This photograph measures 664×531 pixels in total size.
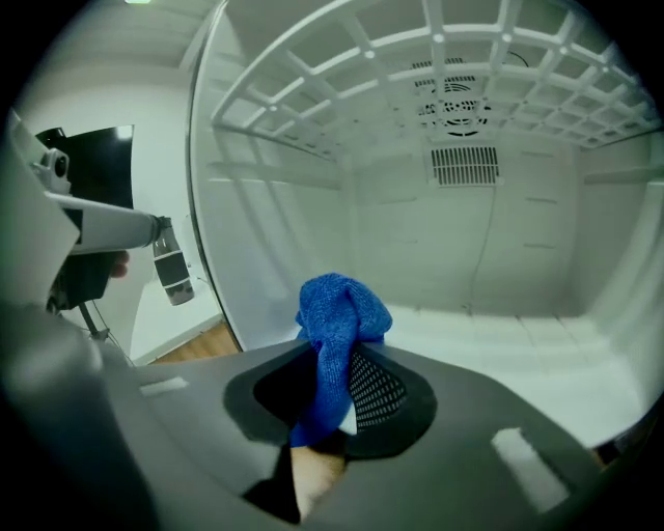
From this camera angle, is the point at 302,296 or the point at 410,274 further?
the point at 410,274

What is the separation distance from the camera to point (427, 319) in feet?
0.51

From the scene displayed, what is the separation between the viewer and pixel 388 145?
18.7 centimetres

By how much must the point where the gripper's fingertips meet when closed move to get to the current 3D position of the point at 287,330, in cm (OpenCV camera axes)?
(-4.3, 1.7, 4.4)

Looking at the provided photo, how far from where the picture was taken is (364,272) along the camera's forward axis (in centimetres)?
26.7

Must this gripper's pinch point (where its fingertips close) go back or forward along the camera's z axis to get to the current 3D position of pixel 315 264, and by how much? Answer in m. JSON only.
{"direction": "forward", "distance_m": 0.080}

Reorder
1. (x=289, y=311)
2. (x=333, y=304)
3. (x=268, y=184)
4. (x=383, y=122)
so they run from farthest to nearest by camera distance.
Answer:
(x=383, y=122)
(x=289, y=311)
(x=268, y=184)
(x=333, y=304)

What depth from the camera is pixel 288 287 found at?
152 mm

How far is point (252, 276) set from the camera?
4.68 inches

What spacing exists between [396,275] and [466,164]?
187 mm

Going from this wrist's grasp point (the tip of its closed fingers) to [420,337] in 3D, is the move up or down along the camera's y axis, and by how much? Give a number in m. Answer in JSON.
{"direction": "down", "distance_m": 0.021}

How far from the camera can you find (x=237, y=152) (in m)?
0.10

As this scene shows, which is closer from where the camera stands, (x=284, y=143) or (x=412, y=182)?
(x=284, y=143)

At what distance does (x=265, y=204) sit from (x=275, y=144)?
0.06 meters

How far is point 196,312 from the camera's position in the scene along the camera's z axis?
0.30 metres

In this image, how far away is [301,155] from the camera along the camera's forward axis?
152 millimetres

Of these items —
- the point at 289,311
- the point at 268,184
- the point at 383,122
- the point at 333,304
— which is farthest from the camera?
the point at 383,122

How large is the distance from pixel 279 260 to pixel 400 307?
152 millimetres

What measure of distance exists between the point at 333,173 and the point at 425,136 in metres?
0.14

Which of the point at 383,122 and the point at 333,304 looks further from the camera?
the point at 383,122

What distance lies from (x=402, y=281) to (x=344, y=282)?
0.17 m

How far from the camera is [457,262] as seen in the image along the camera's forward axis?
0.19 meters

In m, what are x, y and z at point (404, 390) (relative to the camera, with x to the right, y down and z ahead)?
(0.027, 0.051, 0.049)

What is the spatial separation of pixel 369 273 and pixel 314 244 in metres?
0.12

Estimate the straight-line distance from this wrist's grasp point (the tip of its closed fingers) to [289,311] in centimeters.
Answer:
6.2

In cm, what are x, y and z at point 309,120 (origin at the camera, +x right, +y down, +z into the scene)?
(-2.2, -11.9, 10.4)

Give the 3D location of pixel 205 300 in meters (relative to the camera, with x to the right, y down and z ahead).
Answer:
(-0.360, 0.105, 0.355)
